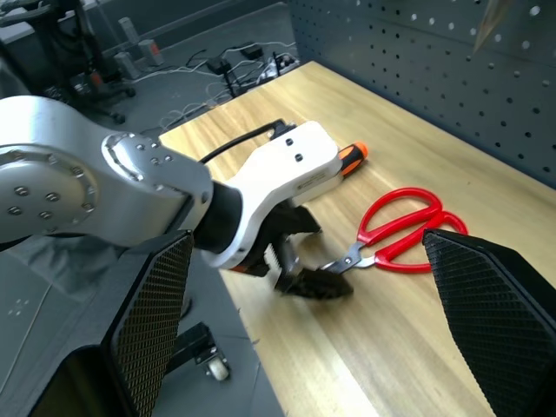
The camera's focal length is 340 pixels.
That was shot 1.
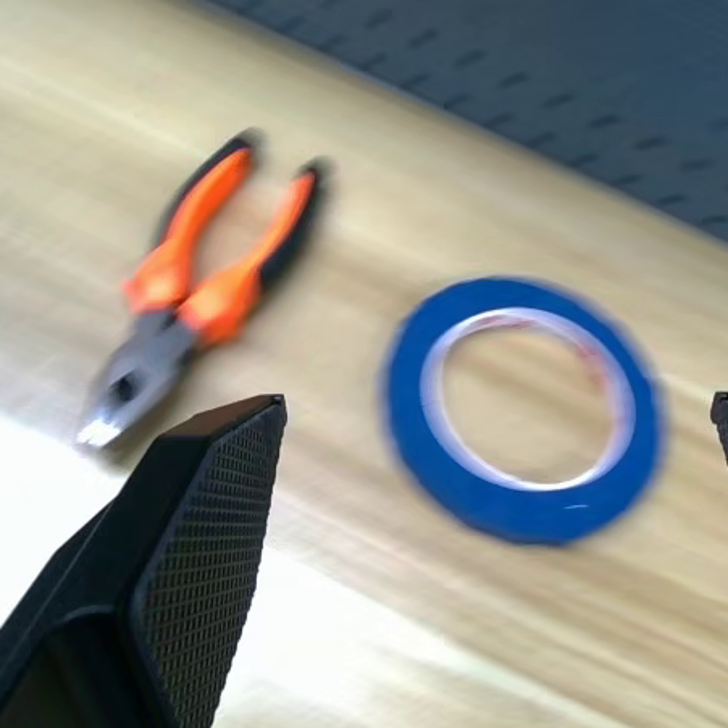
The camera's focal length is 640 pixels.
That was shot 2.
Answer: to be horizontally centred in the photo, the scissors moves right.
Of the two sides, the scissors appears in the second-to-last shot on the right.
